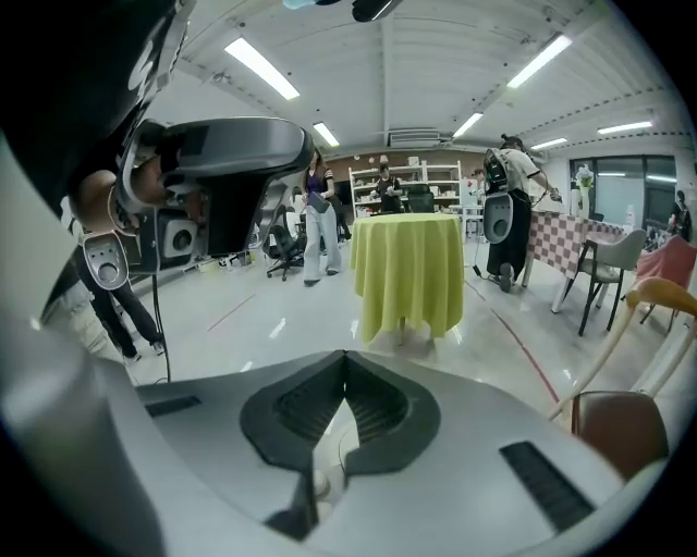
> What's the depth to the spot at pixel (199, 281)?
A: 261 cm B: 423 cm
A
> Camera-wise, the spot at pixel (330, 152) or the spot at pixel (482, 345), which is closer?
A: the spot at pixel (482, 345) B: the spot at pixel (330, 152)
A
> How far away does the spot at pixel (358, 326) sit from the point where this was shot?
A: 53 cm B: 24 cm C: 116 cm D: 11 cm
C
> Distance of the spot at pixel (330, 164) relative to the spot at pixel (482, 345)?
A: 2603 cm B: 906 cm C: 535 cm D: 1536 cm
C
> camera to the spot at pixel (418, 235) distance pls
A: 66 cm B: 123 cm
A
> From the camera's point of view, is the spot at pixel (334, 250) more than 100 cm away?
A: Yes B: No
A
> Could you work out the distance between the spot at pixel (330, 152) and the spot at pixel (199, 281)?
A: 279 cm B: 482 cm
B
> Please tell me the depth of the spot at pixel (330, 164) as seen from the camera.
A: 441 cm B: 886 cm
A
